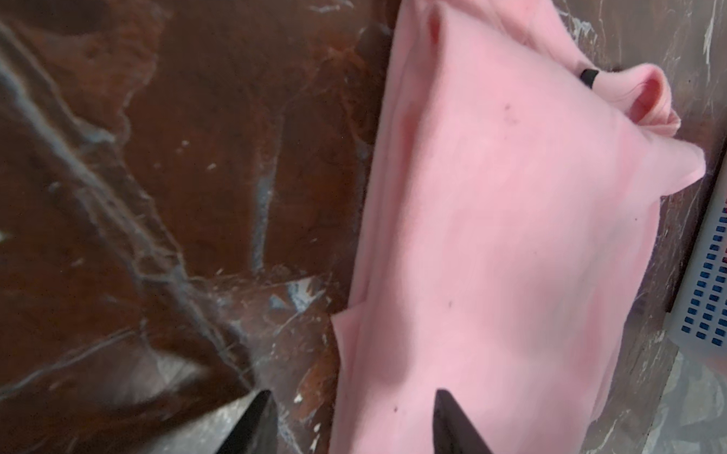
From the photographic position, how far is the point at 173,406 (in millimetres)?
89

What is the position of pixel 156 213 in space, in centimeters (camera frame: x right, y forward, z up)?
(-4.4, 7.5, 0.3)

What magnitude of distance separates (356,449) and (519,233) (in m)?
0.09

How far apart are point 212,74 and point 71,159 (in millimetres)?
30

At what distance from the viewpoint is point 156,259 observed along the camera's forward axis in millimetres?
78

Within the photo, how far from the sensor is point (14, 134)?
0.06 metres

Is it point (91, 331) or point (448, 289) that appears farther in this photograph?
point (448, 289)

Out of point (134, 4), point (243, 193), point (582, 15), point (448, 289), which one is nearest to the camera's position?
point (134, 4)

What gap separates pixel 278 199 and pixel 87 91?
44 millimetres

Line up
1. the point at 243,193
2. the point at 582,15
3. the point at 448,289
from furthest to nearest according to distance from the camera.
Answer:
1. the point at 582,15
2. the point at 448,289
3. the point at 243,193

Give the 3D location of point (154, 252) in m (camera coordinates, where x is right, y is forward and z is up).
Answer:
(-0.045, 0.077, -0.005)

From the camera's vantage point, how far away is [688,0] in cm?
24.8

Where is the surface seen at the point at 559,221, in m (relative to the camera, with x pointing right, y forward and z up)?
(0.077, 0.145, 0.002)

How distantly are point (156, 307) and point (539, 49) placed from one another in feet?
0.48

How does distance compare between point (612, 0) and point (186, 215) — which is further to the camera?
point (612, 0)

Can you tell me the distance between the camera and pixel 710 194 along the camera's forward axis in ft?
1.52

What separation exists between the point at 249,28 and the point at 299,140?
26 mm

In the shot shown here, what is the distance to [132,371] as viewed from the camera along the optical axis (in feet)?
0.27

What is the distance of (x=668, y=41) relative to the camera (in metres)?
0.24

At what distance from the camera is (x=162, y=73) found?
2.73 inches

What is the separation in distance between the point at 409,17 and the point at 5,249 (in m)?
0.10

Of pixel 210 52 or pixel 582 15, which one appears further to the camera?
pixel 582 15

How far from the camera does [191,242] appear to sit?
0.268 feet
